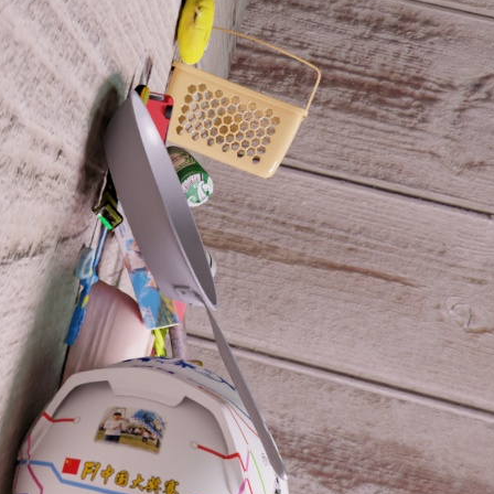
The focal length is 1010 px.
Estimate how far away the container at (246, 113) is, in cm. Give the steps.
Edges: (172, 65), (307, 114)
Actual size across the line of sight ≈ 19.2 cm
Size in pixels = sqrt((307 - 172)^2 + (114 - 65)^2) = 144 px
Distance = focal length * actual size / size in pixels = 1010 * 19.2 / 144 = 134.7 cm
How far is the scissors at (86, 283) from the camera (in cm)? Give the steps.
Edges: (99, 225), (72, 345)
Actual size across the line of sight ≈ 11.6 cm
Size in pixels = sqrt((99 - 72)^2 + (345 - 225)^2) = 123 px
Distance = focal length * actual size / size in pixels = 1010 * 11.6 / 123 = 95.3 cm
